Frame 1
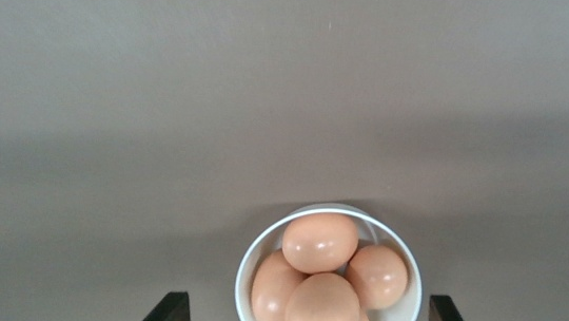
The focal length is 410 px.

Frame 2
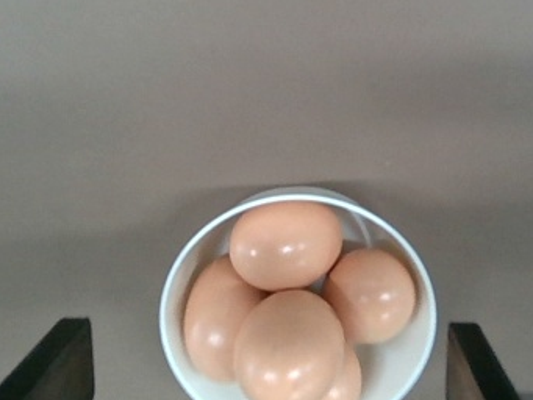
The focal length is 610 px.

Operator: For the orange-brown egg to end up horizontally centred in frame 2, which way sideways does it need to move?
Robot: left
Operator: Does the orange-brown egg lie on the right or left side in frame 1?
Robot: right
